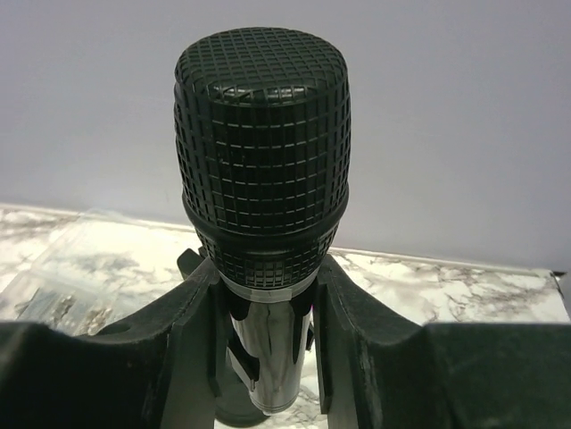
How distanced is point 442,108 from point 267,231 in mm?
359

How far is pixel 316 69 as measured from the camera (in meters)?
0.074

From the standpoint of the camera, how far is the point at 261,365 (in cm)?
14.1

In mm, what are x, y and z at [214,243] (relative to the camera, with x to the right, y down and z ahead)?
(-19, 7, 93)

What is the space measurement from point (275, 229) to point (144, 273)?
19.62 inches

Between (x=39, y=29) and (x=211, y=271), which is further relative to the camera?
(x=39, y=29)

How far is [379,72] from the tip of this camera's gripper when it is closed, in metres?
0.281

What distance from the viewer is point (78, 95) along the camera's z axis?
41.1 cm

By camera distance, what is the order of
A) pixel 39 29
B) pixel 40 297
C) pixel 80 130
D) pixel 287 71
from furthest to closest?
pixel 40 297 > pixel 80 130 > pixel 39 29 > pixel 287 71

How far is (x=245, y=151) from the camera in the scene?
2.89 inches

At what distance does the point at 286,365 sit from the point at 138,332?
0.088 m

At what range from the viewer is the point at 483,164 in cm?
43.2

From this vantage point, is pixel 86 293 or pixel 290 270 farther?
pixel 86 293

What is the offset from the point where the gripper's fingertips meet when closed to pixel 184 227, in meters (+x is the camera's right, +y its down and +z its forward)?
(-0.167, -0.001, 0.437)

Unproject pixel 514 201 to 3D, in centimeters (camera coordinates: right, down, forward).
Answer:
(31.0, -2.0, 47.5)

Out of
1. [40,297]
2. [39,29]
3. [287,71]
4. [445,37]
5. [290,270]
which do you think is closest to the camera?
[287,71]

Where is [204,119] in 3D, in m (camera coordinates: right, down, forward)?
(-0.017, -0.020, 0.071)

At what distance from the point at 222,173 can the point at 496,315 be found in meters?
0.581

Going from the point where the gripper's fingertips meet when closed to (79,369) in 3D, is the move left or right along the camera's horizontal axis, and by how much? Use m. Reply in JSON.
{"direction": "left", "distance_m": 0.020}

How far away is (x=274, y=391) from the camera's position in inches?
6.16

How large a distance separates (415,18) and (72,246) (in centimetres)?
55.9

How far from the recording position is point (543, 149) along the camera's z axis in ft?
1.332

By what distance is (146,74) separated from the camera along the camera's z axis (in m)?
0.381

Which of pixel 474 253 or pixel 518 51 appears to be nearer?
pixel 518 51

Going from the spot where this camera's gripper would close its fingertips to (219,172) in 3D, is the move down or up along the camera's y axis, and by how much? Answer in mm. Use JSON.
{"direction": "up", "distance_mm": 29}

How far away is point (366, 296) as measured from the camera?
9.5 centimetres

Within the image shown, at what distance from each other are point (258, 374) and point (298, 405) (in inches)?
13.14
